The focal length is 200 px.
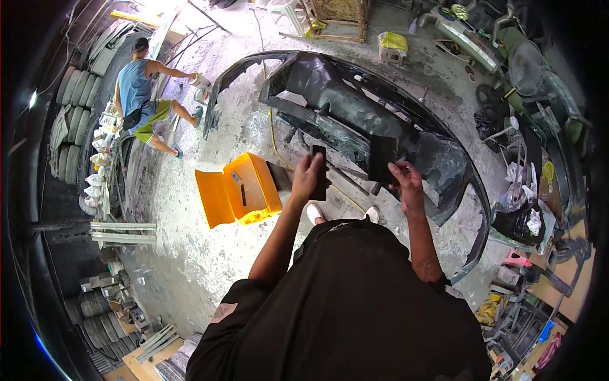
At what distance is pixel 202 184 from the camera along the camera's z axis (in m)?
1.003

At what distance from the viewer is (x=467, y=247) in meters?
1.099

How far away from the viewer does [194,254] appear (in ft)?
6.546

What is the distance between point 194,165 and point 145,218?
1.676m

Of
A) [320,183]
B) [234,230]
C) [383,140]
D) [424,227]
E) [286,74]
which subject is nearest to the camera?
[424,227]

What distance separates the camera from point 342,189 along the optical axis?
1472 mm

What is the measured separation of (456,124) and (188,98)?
3.071 m

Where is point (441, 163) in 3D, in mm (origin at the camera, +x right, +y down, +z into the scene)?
(499, -127, 570)

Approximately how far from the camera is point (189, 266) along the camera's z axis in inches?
80.54

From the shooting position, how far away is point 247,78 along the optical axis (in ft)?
5.668

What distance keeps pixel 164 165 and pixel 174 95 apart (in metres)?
1.057

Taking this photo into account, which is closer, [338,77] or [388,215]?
[338,77]

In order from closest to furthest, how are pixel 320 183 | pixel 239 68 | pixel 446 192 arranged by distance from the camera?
pixel 320 183 < pixel 446 192 < pixel 239 68

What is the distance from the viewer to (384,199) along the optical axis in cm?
135.2

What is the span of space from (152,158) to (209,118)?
7.039ft

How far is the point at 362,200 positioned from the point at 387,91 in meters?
0.916

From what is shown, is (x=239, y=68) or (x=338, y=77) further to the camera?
(x=239, y=68)

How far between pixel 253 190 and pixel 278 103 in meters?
0.648

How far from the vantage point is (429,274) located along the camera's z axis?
1.166ft

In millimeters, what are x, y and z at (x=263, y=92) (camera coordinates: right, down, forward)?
(-164, -432, 701)

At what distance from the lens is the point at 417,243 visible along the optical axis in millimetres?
386

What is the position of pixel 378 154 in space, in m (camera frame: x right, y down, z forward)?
(0.177, -0.104, 0.430)

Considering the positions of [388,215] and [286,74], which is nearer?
[286,74]
